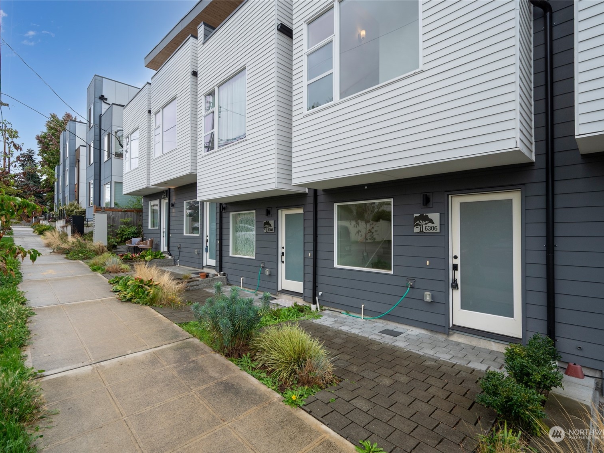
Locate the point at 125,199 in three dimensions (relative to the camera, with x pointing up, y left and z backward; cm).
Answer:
(156, 1022, -1659)

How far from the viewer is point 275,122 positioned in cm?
645

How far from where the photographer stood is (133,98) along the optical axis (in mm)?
12990

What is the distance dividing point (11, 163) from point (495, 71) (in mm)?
9748

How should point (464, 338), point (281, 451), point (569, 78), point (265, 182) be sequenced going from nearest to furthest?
point (281, 451) < point (569, 78) < point (464, 338) < point (265, 182)

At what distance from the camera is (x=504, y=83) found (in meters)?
3.61

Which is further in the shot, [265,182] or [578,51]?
[265,182]

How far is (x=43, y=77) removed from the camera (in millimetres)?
10801

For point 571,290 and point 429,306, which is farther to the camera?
point 429,306

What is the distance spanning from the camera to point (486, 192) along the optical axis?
4.40 meters

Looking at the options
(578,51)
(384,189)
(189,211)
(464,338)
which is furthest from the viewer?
(189,211)

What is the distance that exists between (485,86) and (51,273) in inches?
471

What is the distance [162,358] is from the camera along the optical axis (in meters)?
3.78

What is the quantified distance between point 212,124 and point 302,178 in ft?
13.5

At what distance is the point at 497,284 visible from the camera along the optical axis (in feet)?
14.2

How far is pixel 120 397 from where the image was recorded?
287 centimetres

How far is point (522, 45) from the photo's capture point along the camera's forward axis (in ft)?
12.2

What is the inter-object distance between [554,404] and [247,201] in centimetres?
712

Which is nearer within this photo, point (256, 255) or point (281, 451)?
point (281, 451)

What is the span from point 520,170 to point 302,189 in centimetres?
396

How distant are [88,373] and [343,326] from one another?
3717 mm

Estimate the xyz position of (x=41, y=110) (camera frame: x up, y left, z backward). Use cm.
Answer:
(451, 1017, -1104)

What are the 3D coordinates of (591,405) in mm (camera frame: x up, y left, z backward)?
(-1691, -2721, -2941)
